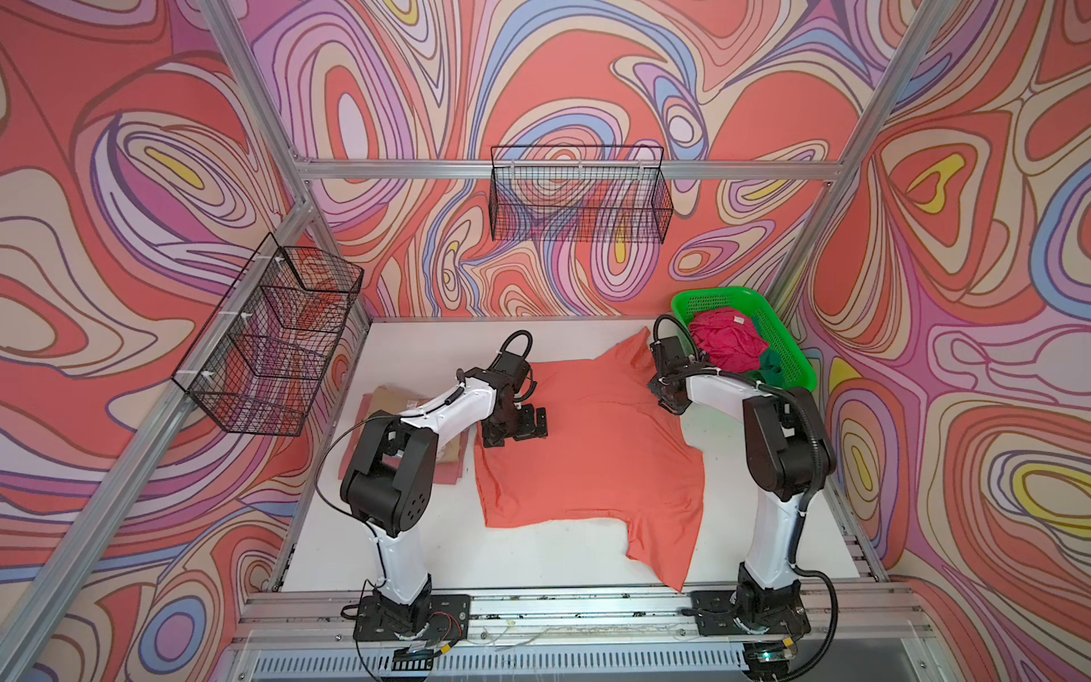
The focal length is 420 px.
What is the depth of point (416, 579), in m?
0.63
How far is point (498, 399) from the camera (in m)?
0.70
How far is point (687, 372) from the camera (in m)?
0.75
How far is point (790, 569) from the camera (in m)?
0.63
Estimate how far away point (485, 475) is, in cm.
91.9
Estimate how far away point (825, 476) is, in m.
0.55
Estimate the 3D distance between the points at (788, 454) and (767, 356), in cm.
61.7
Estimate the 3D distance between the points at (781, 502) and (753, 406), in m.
0.14
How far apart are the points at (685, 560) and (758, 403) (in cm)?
42.0
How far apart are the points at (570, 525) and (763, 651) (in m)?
0.40
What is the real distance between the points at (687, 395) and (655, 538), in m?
0.30
